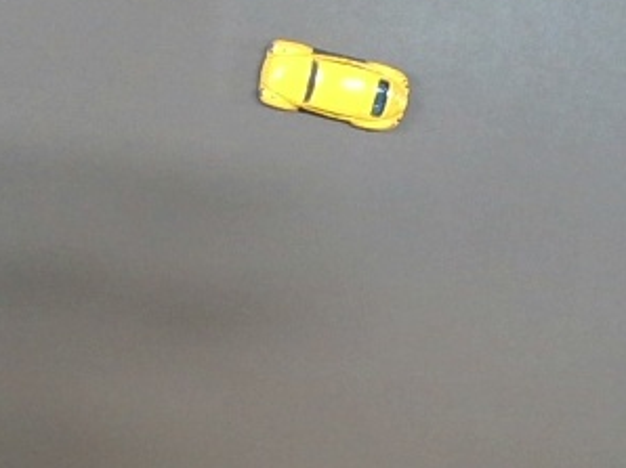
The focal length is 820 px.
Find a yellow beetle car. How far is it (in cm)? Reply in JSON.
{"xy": [343, 89], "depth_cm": 54.9}
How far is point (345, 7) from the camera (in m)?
0.578
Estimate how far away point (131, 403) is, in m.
0.643
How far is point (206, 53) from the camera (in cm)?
58.8
